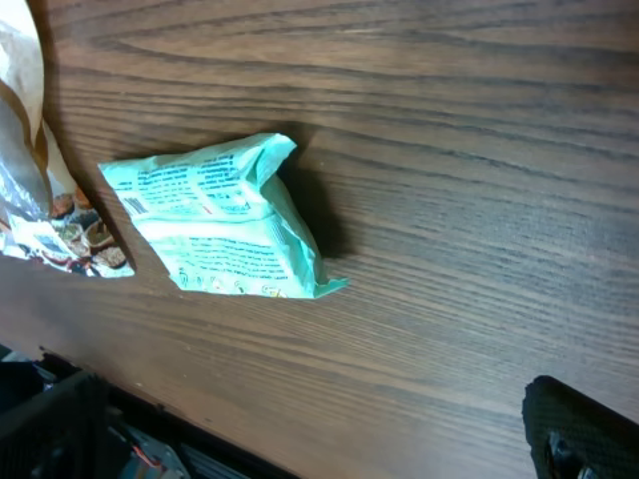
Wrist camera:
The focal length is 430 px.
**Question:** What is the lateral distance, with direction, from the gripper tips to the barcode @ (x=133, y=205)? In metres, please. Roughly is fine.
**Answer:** left 0.10 metres

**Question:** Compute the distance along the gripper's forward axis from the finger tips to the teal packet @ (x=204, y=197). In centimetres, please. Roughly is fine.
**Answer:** 9 centimetres

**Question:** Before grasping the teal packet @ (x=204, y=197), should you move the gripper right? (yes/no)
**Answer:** no

